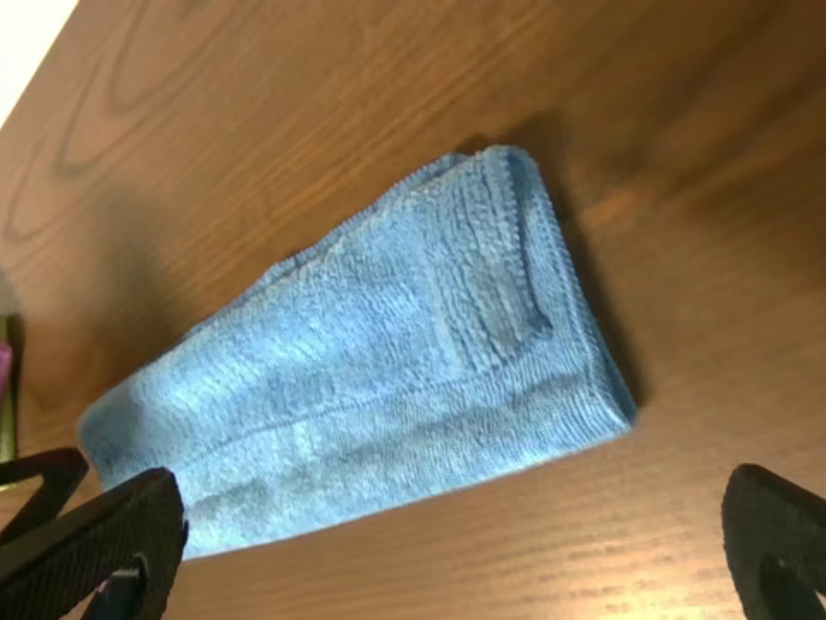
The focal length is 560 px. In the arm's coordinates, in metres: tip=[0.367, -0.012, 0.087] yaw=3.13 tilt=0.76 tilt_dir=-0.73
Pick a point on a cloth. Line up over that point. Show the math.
Cloth: pixel (401, 372)
Spot straight below the gripper: (617, 434)
Offset right in the image ≈ -0.079 m
Offset up in the image ≈ 0.015 m
Image right, in the arm's axes = (cos(yaw), sin(yaw)) = (cos(3.13), sin(3.13)) = (-1.000, 0.012)
Image up, in the arm's axes = (-sin(yaw), cos(yaw)) = (-0.012, -1.000)
Move = offset right × image right + offset up × image up = -0.079 × (-1.000, 0.012) + 0.015 × (-0.012, -1.000) = (0.079, -0.016) m
Goal = tip + move = (0.367, -0.012) + (0.079, -0.016) = (0.446, -0.028) m
Length of the move = √(0.079² + (-0.016)²) = 0.081 m
Lined up before moving (within 0.02 m)? 0.081 ≥ 0.02, so no
